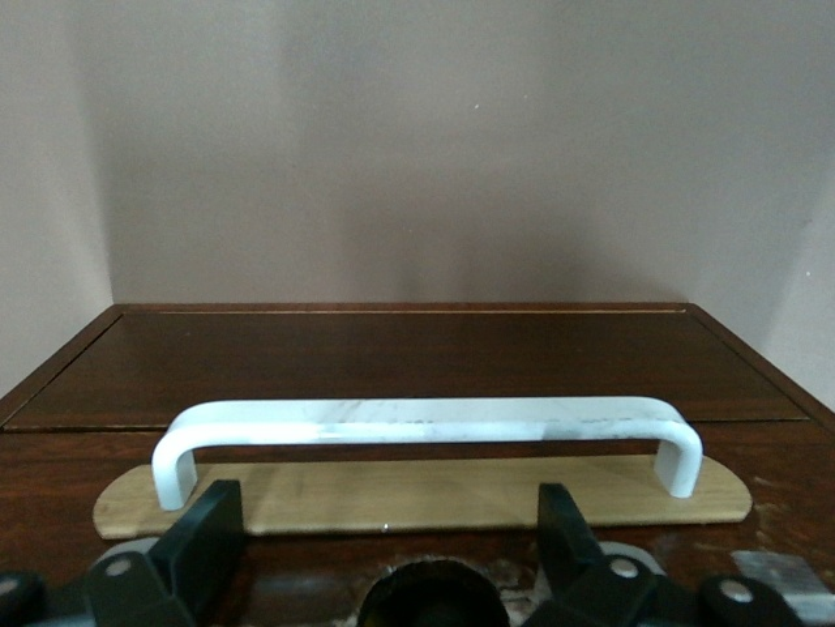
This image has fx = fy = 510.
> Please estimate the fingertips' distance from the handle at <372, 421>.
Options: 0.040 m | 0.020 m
0.040 m
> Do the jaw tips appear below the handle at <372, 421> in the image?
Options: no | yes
yes
